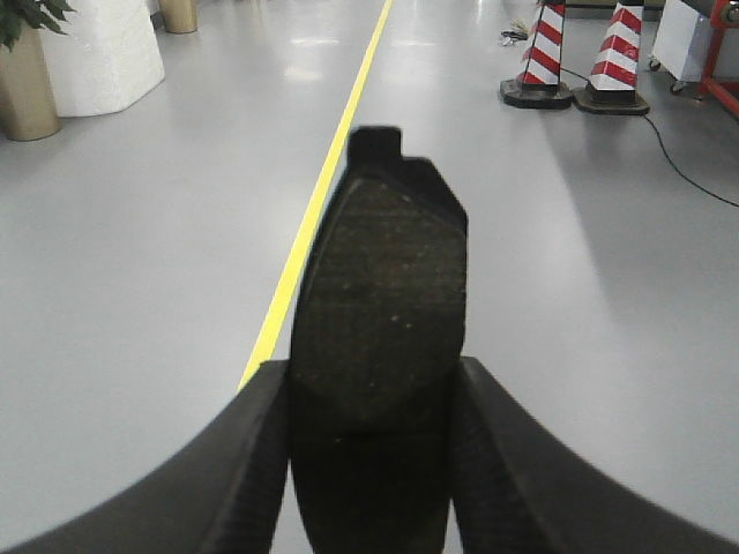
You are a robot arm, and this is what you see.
Measure how much further back the point at (x=643, y=100) is relative to the point at (x=543, y=315). Give it in feet. -> 4.6 ft
For this image, determine the depth of the point at (x=64, y=45). Give it in feet. -> 9.0 ft
Looking at this photo, what's the depth of the point at (x=45, y=137)? Give it in feet. -> 9.0 ft
